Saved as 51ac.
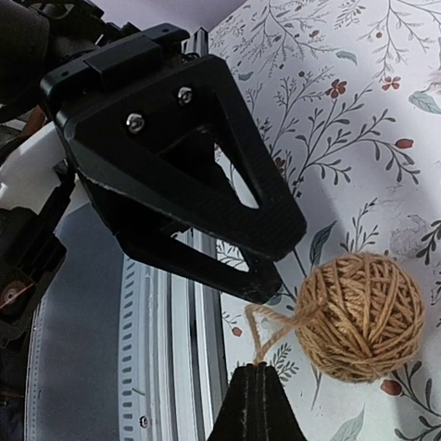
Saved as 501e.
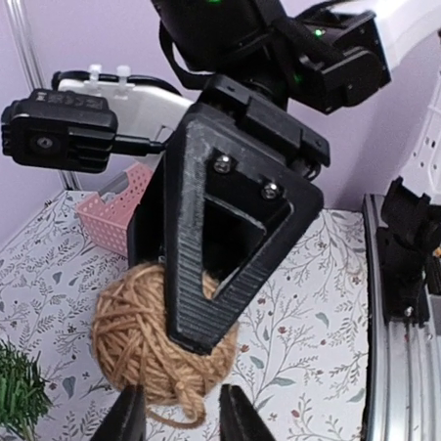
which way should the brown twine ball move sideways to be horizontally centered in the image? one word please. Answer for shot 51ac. Left
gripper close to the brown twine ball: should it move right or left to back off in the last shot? Right
